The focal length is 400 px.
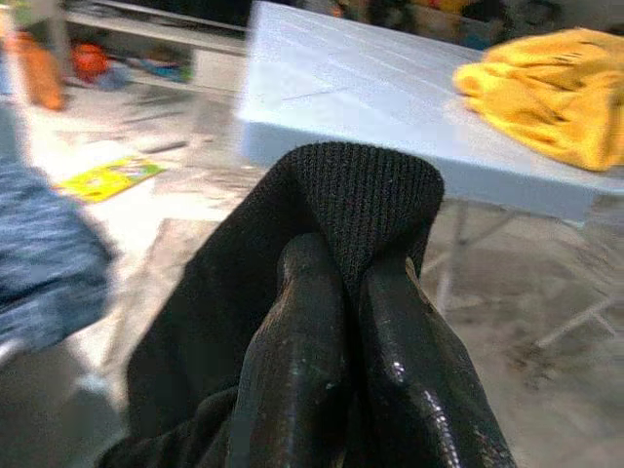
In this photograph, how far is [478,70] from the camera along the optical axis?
21.99 inches

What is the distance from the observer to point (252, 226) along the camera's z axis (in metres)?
0.108

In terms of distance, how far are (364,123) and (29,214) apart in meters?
0.328

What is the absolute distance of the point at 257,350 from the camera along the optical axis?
6.4 cm

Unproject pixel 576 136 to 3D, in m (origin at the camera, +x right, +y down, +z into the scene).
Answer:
(0.295, -0.108, 0.437)

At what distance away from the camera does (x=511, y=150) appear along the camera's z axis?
0.412 m

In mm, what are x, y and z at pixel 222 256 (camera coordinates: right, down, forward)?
(-27, 7, 121)

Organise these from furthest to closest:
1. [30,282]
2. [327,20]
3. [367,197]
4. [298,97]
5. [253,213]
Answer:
[327,20], [298,97], [30,282], [253,213], [367,197]

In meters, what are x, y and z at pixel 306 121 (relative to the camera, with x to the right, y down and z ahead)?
(-0.005, -0.099, 0.352)

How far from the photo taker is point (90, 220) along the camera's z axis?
0.407m

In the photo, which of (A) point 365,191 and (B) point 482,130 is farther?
(B) point 482,130

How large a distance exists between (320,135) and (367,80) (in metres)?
0.222

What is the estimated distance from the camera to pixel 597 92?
448mm

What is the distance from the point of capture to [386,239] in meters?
0.076

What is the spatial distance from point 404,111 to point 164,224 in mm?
1003

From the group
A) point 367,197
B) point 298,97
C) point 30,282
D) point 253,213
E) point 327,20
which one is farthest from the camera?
point 327,20

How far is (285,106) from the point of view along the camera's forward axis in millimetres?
371

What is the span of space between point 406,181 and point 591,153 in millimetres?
447

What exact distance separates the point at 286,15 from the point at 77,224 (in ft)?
2.027

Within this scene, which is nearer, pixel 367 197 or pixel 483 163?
pixel 367 197

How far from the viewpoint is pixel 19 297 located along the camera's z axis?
30.9cm

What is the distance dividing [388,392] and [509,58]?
0.609 metres
